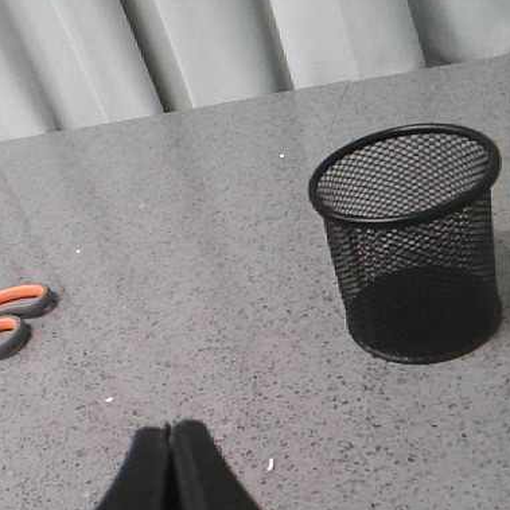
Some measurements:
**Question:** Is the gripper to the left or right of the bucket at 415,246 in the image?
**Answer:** left

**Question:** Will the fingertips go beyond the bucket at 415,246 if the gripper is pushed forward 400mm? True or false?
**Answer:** true

